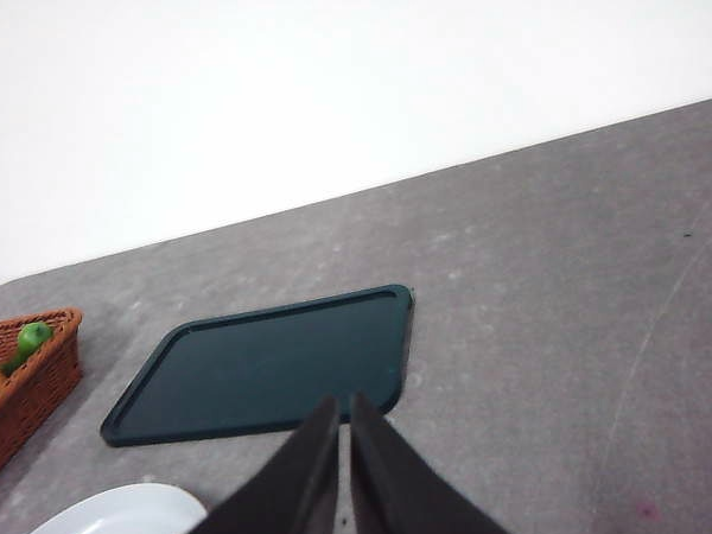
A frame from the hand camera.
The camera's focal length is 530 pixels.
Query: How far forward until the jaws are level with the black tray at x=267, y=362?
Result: 306 mm
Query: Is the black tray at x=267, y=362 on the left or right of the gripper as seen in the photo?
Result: left
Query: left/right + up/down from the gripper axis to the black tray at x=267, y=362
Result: left: 65 mm, then down: 162 mm
